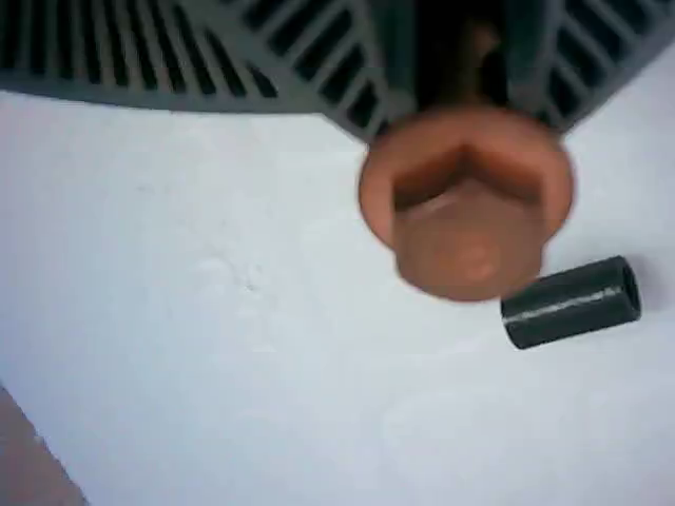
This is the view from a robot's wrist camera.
[request] What depth would a depth sensor at the camera report for pixel (2, 439) (inches)? Just the number.
[reply] 8.1
